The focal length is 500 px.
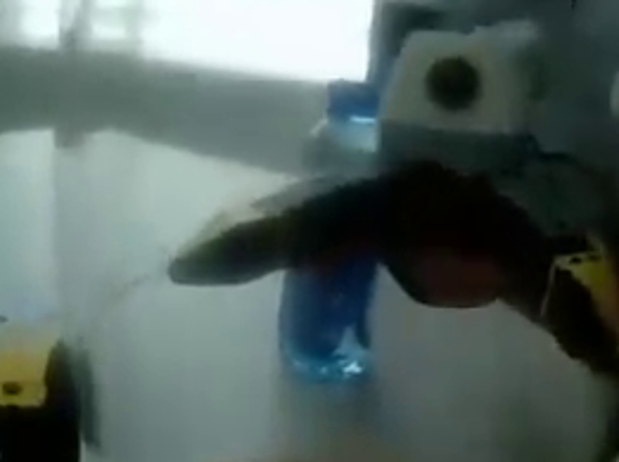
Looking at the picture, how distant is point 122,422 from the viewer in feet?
0.98

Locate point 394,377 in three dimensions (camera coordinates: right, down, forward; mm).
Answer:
(63, 115, 376)

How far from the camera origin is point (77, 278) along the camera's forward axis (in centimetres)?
45.0

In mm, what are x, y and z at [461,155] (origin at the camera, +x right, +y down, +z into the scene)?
(68, -33, 216)

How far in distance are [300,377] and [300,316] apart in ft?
0.17

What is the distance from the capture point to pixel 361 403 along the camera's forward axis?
34.5 cm

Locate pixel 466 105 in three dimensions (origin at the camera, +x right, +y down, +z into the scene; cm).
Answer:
(7.2, -5.7, 21.8)

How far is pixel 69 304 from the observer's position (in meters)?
0.41

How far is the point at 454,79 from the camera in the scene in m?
0.22

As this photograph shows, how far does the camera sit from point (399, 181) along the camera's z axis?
0.723 ft

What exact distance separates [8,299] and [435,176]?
381 millimetres

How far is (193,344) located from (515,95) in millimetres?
302

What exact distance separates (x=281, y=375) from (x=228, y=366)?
0.132ft

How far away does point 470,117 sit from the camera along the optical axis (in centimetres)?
21.6

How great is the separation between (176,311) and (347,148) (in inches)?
8.61

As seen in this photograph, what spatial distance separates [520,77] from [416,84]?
0.166ft

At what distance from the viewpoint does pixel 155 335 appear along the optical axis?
0.40 metres

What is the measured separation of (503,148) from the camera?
0.698ft
